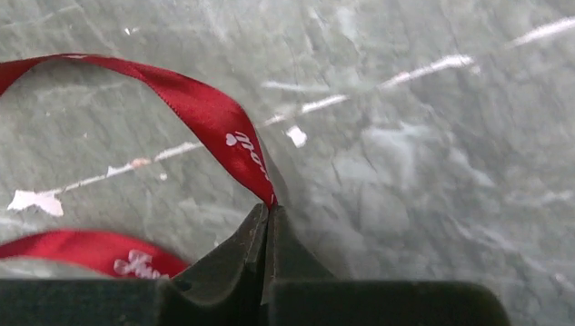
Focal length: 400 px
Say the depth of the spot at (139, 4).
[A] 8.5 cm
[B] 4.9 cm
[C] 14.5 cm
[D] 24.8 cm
[C]
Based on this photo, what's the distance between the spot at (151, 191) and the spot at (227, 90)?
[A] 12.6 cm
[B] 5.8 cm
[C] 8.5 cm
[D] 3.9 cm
[B]
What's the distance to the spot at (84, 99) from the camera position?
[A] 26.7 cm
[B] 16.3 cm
[B]
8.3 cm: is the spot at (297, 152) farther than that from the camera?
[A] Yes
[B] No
[A]
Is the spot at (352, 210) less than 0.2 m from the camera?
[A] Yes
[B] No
[A]
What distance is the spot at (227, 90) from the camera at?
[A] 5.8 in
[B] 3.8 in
[A]
